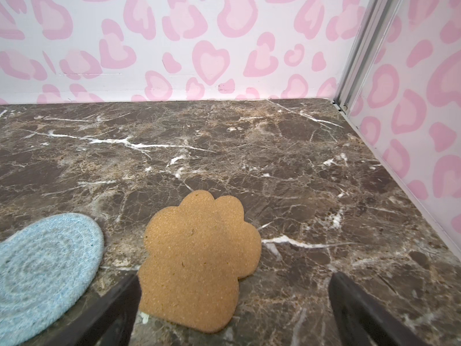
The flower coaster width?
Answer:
10.5 cm
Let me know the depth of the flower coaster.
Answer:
17.7 cm
